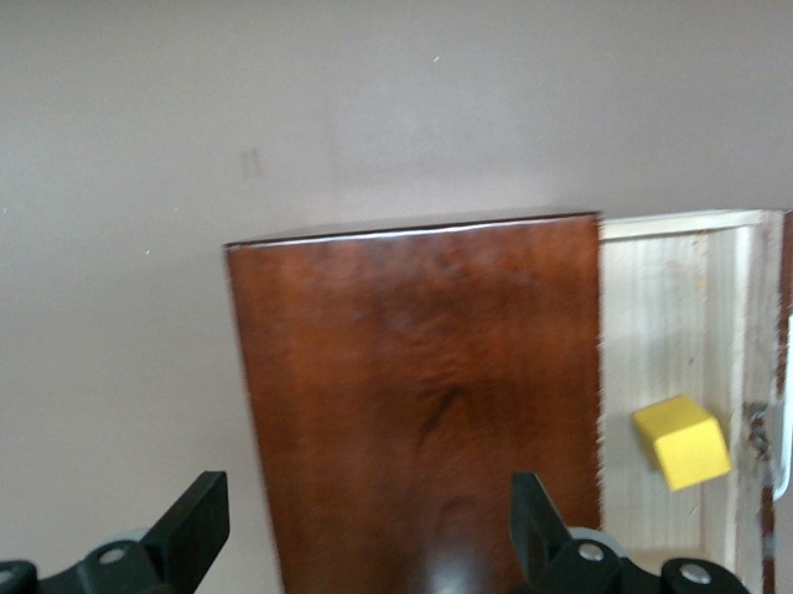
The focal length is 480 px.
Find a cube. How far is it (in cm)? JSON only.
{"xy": [682, 433], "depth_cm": 37.3}
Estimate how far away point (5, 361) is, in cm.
61.4
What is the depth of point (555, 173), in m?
0.498
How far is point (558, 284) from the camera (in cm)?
31.7
